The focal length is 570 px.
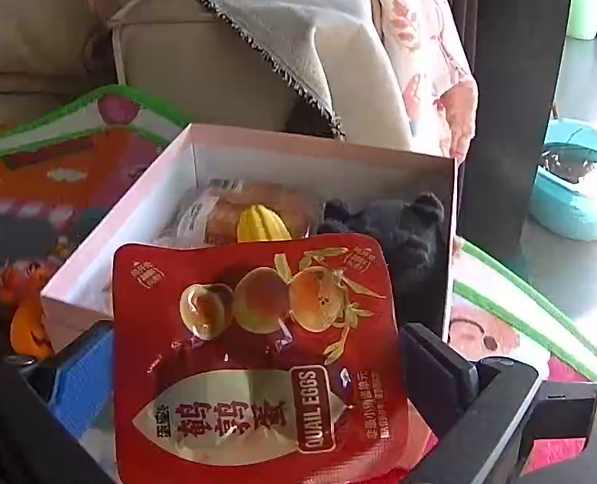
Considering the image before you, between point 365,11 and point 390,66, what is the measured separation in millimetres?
54

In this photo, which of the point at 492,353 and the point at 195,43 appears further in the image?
the point at 195,43

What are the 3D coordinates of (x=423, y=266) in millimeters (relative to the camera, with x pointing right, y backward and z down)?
(62, -281, 13)

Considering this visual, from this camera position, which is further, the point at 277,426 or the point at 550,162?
the point at 550,162

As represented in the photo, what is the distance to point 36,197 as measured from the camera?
0.441m

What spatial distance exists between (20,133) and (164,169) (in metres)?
0.256

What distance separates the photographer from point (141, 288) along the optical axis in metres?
0.121

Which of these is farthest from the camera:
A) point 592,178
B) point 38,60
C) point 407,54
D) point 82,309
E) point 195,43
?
point 592,178

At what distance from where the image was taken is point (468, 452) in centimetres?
6.8

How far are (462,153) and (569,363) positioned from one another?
557mm

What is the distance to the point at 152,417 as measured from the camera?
11.1 centimetres

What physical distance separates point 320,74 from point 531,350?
263 mm

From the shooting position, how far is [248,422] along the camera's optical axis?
0.361ft

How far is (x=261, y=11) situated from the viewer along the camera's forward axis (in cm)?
45.4

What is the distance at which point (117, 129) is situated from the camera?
520 mm

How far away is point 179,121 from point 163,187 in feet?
0.546

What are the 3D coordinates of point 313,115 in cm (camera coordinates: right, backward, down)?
(1.4, -50.7, -11.4)

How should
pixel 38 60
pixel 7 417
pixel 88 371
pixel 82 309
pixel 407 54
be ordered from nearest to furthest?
pixel 7 417, pixel 88 371, pixel 82 309, pixel 407 54, pixel 38 60

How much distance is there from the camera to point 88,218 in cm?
42.0

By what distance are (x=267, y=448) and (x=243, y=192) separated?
11.57 inches

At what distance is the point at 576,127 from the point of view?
138.3 cm

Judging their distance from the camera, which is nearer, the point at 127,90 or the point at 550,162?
the point at 127,90

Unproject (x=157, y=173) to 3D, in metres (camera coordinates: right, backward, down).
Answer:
(-0.092, -0.363, -0.044)
